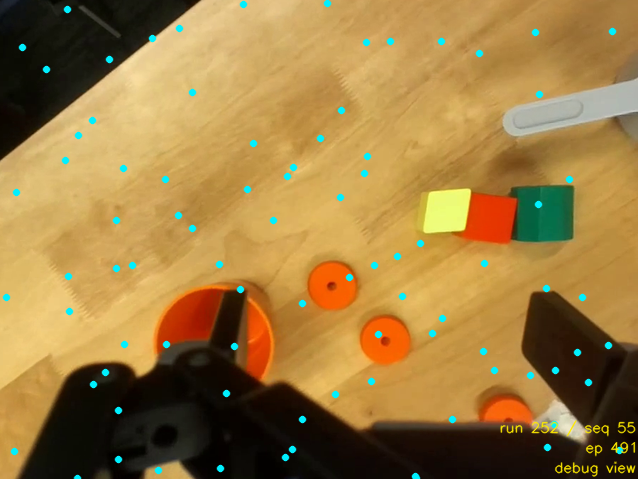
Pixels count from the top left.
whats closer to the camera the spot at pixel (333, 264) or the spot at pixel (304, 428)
Measured from the camera, the closer of the spot at pixel (333, 264) and the spot at pixel (304, 428) is the spot at pixel (304, 428).

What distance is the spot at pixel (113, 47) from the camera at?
From where the picture was taken, the spot at pixel (113, 47) is about 1112 millimeters away.

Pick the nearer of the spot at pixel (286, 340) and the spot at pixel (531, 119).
Of the spot at pixel (286, 340) and the spot at pixel (531, 119), nearest the camera position is the spot at pixel (531, 119).

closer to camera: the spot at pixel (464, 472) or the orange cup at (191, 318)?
Looking at the spot at pixel (464, 472) and the orange cup at (191, 318), what sits nearer the lens is the spot at pixel (464, 472).

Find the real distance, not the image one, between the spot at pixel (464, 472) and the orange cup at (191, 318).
As the crow flies, the spot at pixel (464, 472) to the orange cup at (191, 318) is 300 millimeters.

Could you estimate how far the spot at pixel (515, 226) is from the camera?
The distance between the camera and the spot at pixel (515, 226) comes out to 374 millimeters.

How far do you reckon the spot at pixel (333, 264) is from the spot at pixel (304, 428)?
The spot at pixel (333, 264) and the spot at pixel (304, 428) sit about 306 millimeters from each other.

